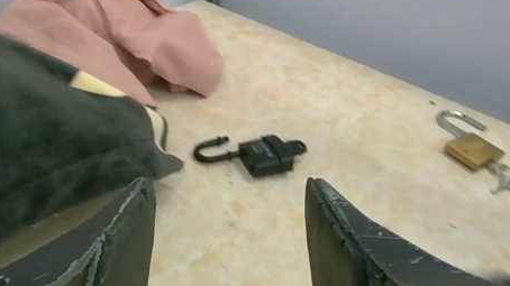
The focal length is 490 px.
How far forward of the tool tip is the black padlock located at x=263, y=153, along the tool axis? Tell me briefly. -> 0.259 m along the approach axis.
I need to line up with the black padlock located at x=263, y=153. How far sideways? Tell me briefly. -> Should be 0.038 m to the right.
